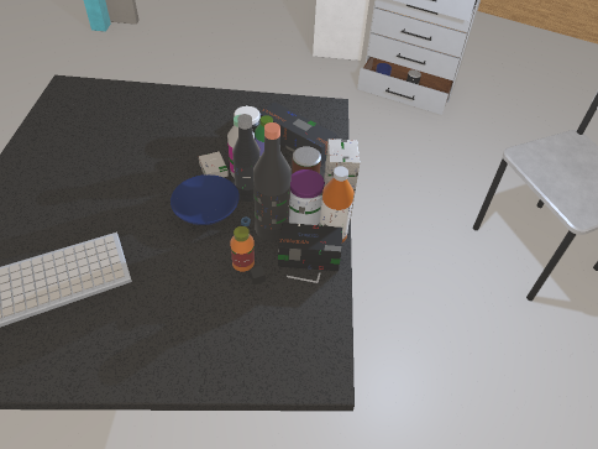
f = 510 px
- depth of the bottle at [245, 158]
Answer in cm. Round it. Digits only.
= 114
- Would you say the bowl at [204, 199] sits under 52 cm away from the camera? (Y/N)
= N
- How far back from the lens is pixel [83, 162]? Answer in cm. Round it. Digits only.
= 132
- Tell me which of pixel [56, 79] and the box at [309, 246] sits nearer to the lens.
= box at [309, 246]
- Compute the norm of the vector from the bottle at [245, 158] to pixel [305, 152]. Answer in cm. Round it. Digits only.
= 14
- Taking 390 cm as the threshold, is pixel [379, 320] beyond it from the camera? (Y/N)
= N
